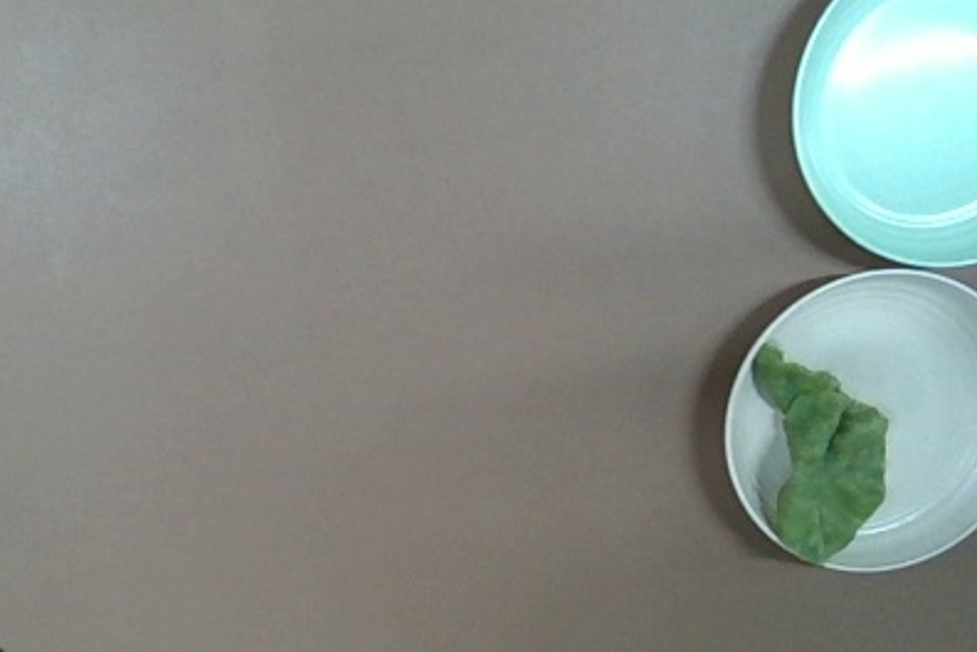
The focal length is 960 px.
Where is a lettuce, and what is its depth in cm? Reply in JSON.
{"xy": [827, 453], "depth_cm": 61.1}
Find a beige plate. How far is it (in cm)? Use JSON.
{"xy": [968, 396], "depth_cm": 61.9}
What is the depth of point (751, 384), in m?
0.61
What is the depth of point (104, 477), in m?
0.63
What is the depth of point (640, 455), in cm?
63.0
